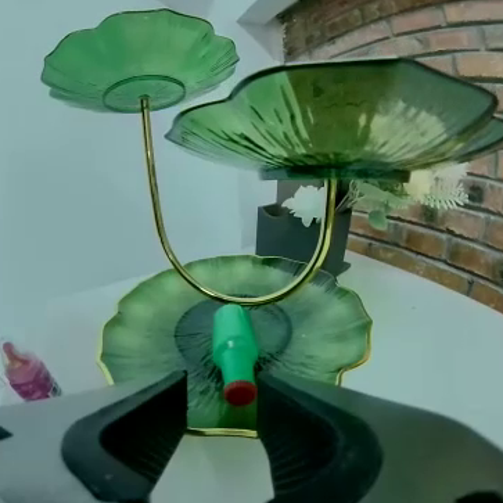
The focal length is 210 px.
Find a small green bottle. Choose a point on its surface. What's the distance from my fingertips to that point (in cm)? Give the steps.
Where the fingertips would meet: pixel (212, 364), depth ~ 10.7 cm
Small green bottle: pixel (232, 347), depth ~ 14.3 cm
Forward = object depth - fingertip depth = 14.3 - 10.7 = 3.6 cm
Right of the fingertips ~ 1.1 cm
Down from the fingertips ~ 0.4 cm
Distance = sqrt(forward**2 + right**2 + down**2) = sqrt(3.6**2 + 1.1**2 + 0.4**2) = 3.8 cm
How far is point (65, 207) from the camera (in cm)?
51.4
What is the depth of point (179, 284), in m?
0.276
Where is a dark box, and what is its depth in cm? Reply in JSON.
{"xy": [287, 232], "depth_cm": 33.2}
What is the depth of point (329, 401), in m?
0.061
